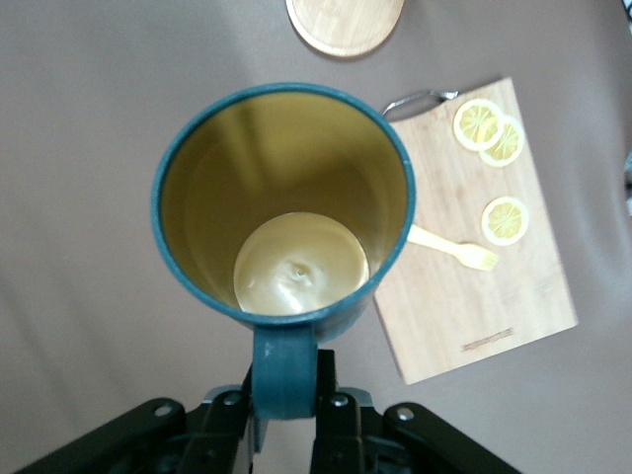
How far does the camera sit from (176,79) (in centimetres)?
45.5

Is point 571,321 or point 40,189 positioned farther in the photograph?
point 571,321

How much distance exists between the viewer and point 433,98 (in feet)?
1.53

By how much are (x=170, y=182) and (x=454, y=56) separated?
1.468 ft

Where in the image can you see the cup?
(287, 197)

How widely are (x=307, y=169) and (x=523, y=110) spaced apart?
0.42 metres

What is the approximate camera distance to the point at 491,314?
49.8cm

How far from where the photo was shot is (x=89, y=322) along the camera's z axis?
49.5 centimetres

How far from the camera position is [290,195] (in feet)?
0.63

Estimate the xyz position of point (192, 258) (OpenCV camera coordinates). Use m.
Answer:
(-0.046, 0.006, 0.139)

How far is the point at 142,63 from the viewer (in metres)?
0.45

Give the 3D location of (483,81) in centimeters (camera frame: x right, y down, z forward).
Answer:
(20.2, -19.7, 46.7)

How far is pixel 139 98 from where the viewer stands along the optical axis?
457 mm

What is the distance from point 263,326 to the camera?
0.12 meters

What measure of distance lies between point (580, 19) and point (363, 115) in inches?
19.92

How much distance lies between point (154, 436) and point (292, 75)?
437 millimetres

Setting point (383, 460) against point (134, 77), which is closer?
point (383, 460)

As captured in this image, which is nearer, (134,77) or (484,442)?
(134,77)
